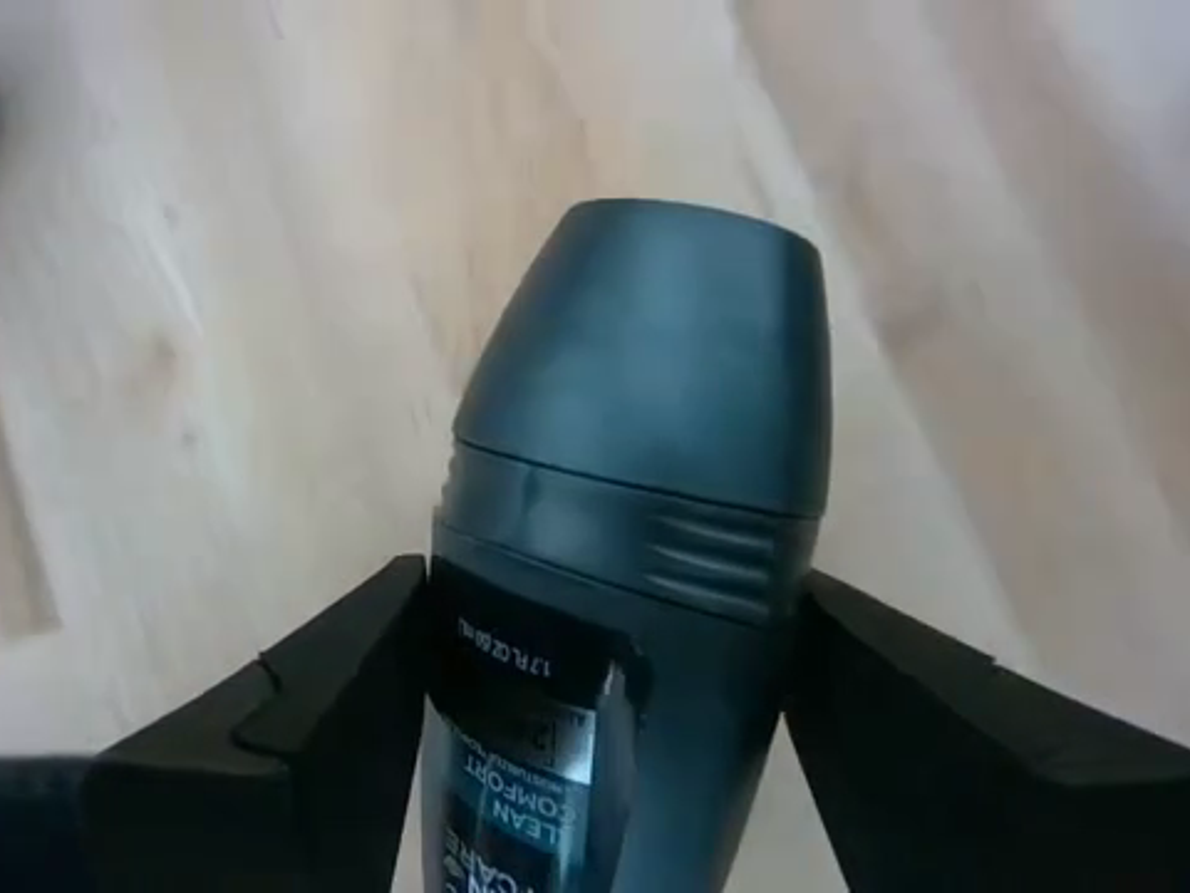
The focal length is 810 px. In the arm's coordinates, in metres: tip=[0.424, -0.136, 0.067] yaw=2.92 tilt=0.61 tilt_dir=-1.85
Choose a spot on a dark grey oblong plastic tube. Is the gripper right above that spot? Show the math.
Dark grey oblong plastic tube: at (638, 484)
Going straight down, the gripper lands at: (601, 594)
Error right in the picture ≈ 0.000 m
Error up in the picture ≈ 0.008 m
Picture right, in the arm's axes = (cos(yaw), sin(yaw)) = (cos(2.92), sin(2.92)) = (-0.976, 0.220)
Picture up, in the arm's axes = (-sin(yaw), cos(yaw)) = (-0.220, -0.976)
Move = error right × picture right + error up × picture up = 0.000 × (-0.976, 0.220) + 0.008 × (-0.220, -0.976) = (-0.002, -0.008) m
Target = tip + move = (0.424, -0.136) + (-0.002, -0.008) = (0.422, -0.144) m
Length of the move = √((-0.002)² + (-0.008)²) = 0.008 m
Lined up (within 0.02 m)? 0.008 < 0.02, so yes
